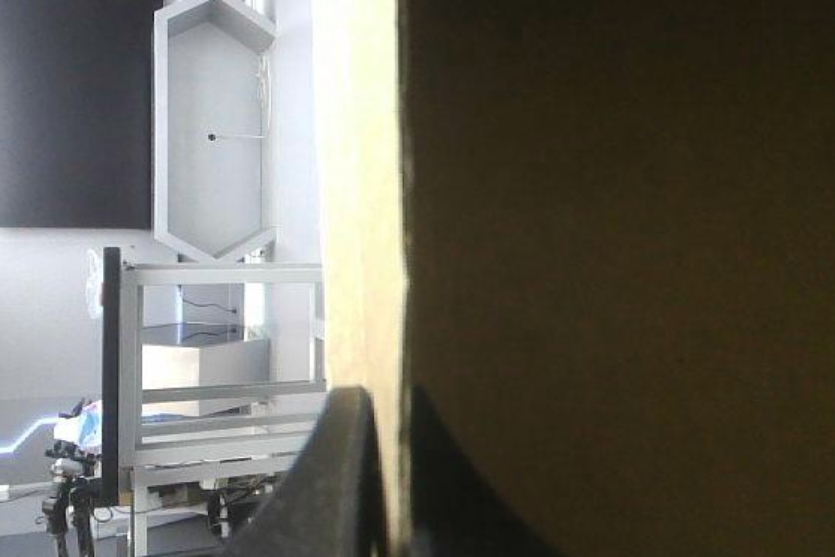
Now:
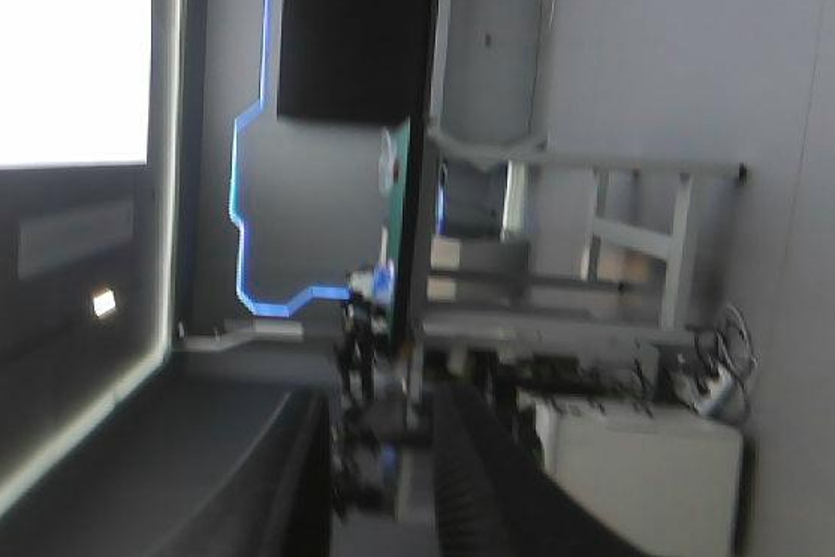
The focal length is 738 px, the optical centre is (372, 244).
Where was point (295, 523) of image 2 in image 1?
on the gripper
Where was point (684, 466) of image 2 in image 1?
out of view
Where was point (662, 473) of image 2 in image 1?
out of view
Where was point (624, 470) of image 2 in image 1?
out of view
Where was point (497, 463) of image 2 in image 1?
on the gripper
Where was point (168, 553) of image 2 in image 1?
on the gripper
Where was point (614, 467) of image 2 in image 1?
out of view
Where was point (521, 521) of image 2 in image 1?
on the gripper
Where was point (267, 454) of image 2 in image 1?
on the gripper
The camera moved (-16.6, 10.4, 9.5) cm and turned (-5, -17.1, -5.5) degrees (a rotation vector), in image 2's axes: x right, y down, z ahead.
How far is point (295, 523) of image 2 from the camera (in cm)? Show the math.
Match in image 1: it moves with the camera, so can't triangulate
Depth by eye ≈ 8.5 cm
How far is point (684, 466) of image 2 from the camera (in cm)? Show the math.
Match in image 1: out of view, so can't triangulate
Depth by eye ≈ 128.4 cm
